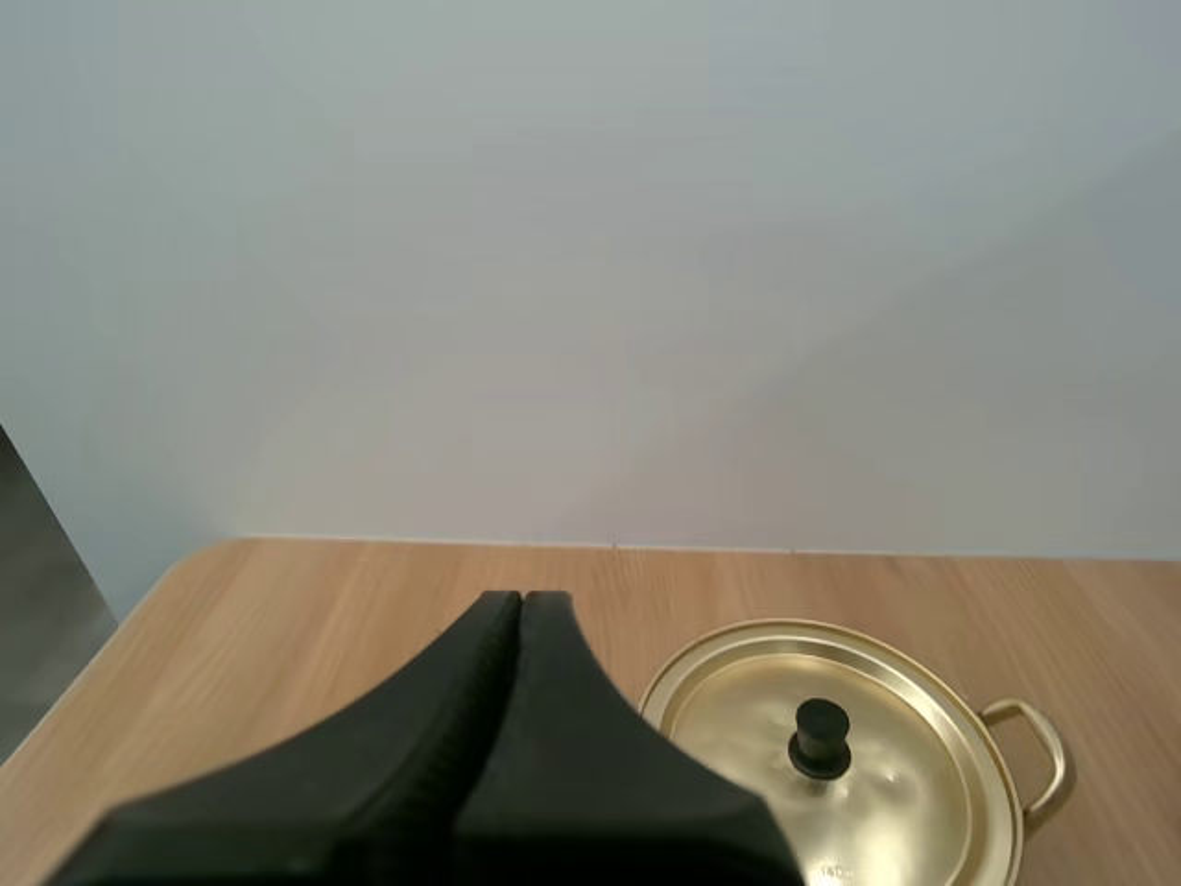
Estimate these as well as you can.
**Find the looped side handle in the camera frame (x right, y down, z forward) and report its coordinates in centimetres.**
(19.0, 12.7, 33.5)

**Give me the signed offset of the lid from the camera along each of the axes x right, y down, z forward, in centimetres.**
(12.3, 14.8, 31.7)

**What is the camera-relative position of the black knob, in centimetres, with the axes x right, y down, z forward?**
(9.3, 13.4, 31.1)

